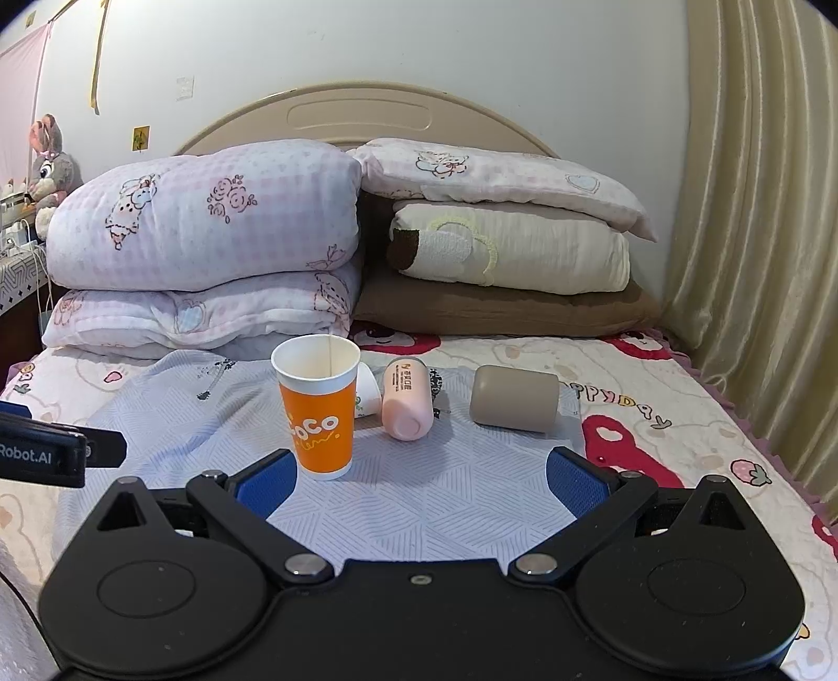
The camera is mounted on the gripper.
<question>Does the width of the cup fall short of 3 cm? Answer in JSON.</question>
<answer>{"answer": false}</answer>
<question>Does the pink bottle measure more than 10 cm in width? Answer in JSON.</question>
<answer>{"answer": false}</answer>
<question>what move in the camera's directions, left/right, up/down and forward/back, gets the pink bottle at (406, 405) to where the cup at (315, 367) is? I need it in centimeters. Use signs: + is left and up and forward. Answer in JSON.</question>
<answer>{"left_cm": 9.3, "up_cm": 4.3, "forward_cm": -3.9}</answer>
